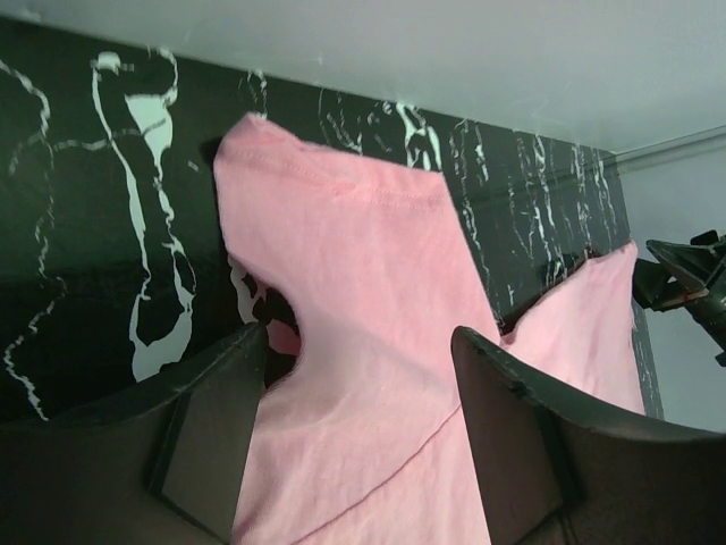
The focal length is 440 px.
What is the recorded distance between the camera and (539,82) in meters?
0.263

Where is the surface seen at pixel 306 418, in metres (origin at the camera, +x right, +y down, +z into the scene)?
(-0.022, 0.054, 0.170)

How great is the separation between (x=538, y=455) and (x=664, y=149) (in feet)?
2.629

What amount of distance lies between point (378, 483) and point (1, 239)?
0.544 ft

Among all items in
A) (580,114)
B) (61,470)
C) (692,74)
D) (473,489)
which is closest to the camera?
(61,470)

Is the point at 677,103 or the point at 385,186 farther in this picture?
the point at 677,103

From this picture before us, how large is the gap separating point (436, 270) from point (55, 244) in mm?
176

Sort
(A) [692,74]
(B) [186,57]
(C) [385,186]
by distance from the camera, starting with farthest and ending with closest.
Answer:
1. (A) [692,74]
2. (C) [385,186]
3. (B) [186,57]

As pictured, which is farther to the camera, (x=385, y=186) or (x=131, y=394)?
(x=385, y=186)

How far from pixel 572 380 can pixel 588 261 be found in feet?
0.506

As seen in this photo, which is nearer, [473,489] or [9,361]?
[9,361]

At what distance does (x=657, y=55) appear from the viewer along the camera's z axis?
0.829 feet

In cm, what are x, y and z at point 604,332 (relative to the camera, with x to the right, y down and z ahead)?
(27.1, 6.3, 49.7)

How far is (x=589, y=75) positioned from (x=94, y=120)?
0.878 feet

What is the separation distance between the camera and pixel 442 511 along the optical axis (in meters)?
0.231

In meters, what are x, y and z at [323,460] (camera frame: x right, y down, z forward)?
(-0.016, 0.073, 0.176)

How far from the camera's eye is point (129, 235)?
0.133 metres

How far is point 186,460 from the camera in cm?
8.2

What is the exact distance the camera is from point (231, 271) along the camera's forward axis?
0.158 meters

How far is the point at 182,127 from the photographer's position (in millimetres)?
150

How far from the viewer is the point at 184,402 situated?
3.21 inches

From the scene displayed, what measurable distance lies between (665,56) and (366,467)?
285mm

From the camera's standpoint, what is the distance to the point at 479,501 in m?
0.259
